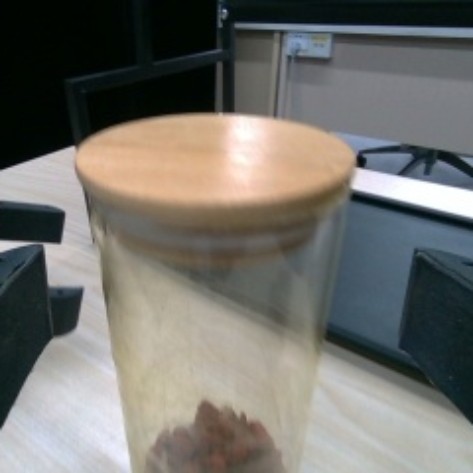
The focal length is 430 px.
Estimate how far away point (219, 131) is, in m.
0.115
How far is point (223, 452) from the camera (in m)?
0.117
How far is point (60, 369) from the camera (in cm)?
25.2
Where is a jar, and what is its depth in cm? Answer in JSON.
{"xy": [217, 190], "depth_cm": 8.2}
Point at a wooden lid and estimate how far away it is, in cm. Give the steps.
Position in the image: (196, 172)
Edge pixels: (77, 172), (351, 172)
Size in the image = 351 − 77 = 274 px
Real size ≈ 5.9 cm
Distance from the camera = focal length × real size ÷ size in the image = 430 × 5.9 ÷ 274 = 9.3 cm
